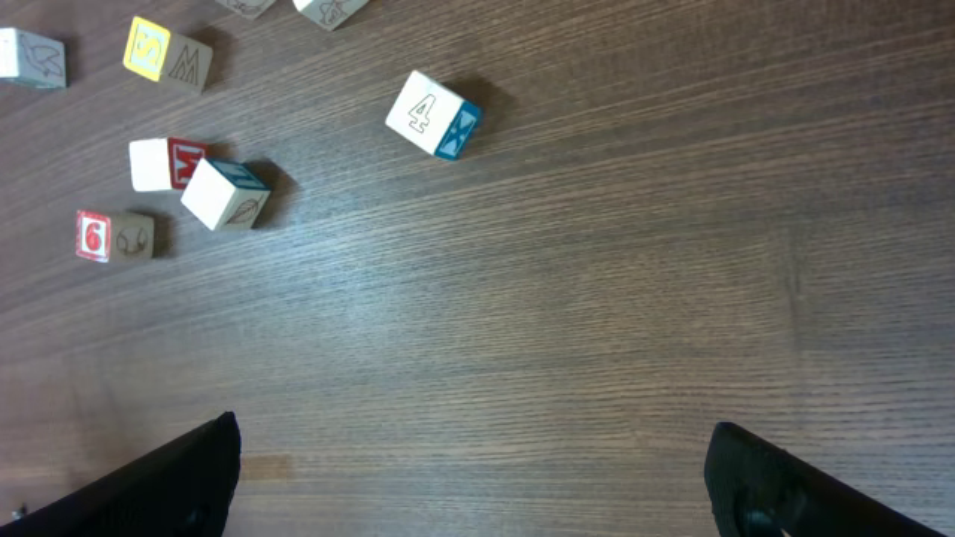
(1) The cube at column 167, row 57 is not as close as the block at column 433, row 117 to which side edge of the photo, right or left?
a) right b) left
Solution: a
(2) If you edit the photo so the block at column 433, row 117 and the cube at column 167, row 57 trade places, would the cube at column 167, row 57 then be on the left or right of the block at column 433, row 117?
a) right b) left
Solution: a
